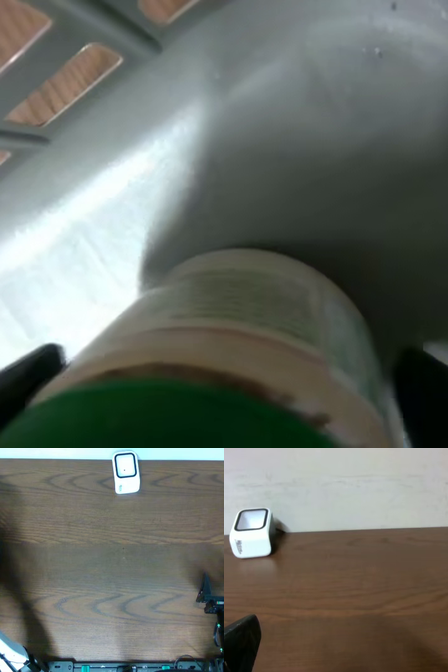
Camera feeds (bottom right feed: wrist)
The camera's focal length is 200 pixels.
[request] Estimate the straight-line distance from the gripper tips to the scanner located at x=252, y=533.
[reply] 0.444m
